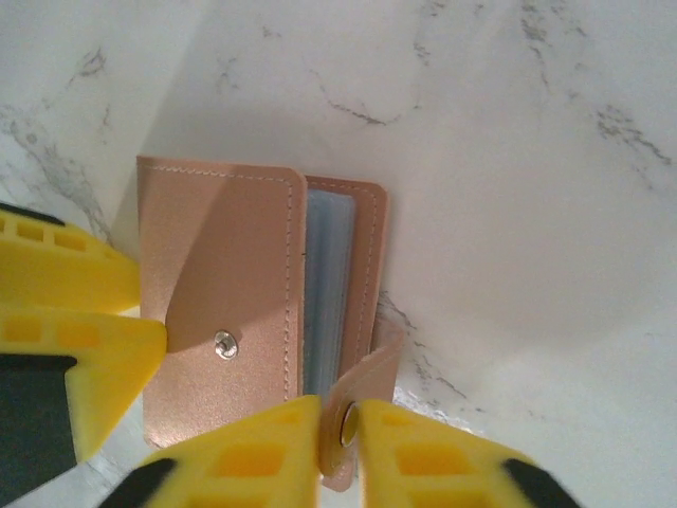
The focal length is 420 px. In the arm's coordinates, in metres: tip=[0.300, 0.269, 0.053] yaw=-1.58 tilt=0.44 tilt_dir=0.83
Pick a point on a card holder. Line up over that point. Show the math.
Card holder: pixel (222, 307)
Where the gripper would land: (340, 418)
Error right in the image ≈ -0.041 m
Error up in the image ≈ 0.019 m
Image right, in the arm's axes = (cos(yaw), sin(yaw)) = (cos(-1.58), sin(-1.58)) = (-0.009, -1.000)
Image up, in the arm's axes = (-sin(yaw), cos(yaw)) = (1.000, -0.009)
Move = error right · image right + error up · image up = -0.041 · (-0.009, -1.000) + 0.019 · (1.000, -0.009) = (0.019, 0.041) m
Goal = tip + move = (0.300, 0.269) + (0.019, 0.041) = (0.319, 0.310) m
Distance to move = √(0.019² + 0.041²) = 0.045 m
Lined up to begin with (within 0.02 m)? 0.045 ≥ 0.02, so no
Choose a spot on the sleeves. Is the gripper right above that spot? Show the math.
Sleeves: pixel (323, 286)
Where the gripper would land: (340, 418)
Error right in the image ≈ -0.016 m
Error up in the image ≈ 0.024 m
Image right, in the arm's axes = (cos(yaw), sin(yaw)) = (cos(-1.58), sin(-1.58)) = (-0.009, -1.000)
Image up, in the arm's axes = (-sin(yaw), cos(yaw)) = (1.000, -0.009)
Move = error right · image right + error up · image up = -0.016 · (-0.009, -1.000) + 0.024 · (1.000, -0.009) = (0.024, 0.016) m
Goal = tip + move = (0.300, 0.269) + (0.024, 0.016) = (0.324, 0.285) m
Distance to move = √(0.024² + 0.016²) = 0.029 m
Lined up (within 0.02 m)? 0.029 ≥ 0.02, so no
